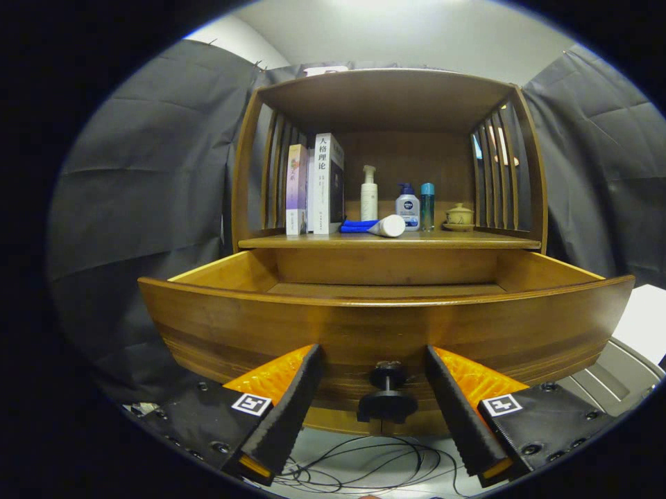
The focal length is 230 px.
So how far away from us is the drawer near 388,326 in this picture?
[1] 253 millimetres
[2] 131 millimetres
2
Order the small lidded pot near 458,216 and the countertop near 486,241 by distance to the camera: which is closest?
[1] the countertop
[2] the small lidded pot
1
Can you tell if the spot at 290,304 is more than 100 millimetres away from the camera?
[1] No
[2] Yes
2
